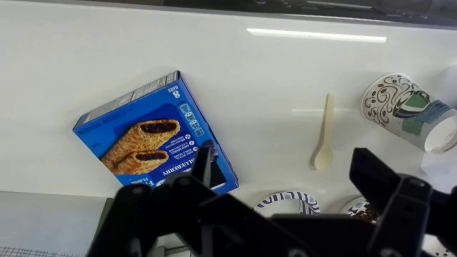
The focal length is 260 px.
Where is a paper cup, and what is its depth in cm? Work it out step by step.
Pixel: (398, 106)
Opposite edges: (400, 137), (425, 91)
Size in pixels = sqrt((425 - 400)^2 + (137 - 91)^2) = 52 px
Real size: about 6.7 cm
Distance from the camera = focal length * real size / size in pixels = 260 * 6.7 / 52 = 33.5 cm
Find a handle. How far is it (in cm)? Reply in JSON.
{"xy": [330, 98], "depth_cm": 40.3}
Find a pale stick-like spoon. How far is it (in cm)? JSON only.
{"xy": [322, 161], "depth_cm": 46.8}
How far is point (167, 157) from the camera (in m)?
0.36
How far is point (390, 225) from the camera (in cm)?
8.1
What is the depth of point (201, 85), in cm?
35.8
